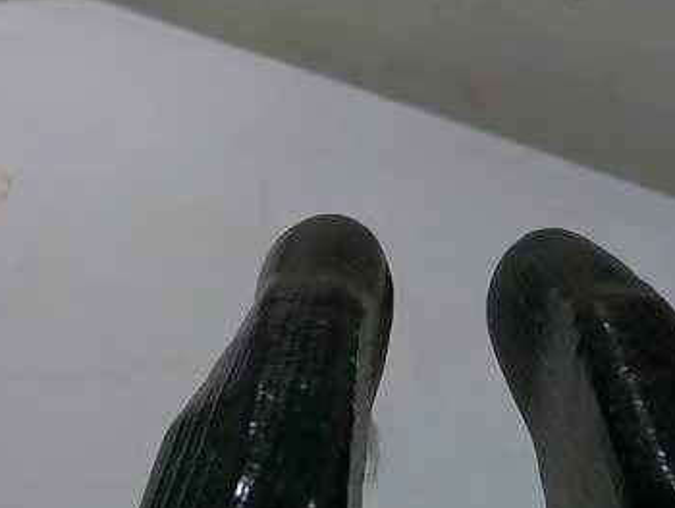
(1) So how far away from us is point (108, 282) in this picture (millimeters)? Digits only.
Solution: 383
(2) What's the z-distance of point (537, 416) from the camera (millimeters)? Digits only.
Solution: 88
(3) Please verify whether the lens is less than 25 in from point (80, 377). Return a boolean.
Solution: True
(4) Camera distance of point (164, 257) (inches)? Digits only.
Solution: 16.1
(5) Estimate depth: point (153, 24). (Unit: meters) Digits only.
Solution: 0.809
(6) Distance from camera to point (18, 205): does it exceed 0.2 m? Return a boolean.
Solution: True
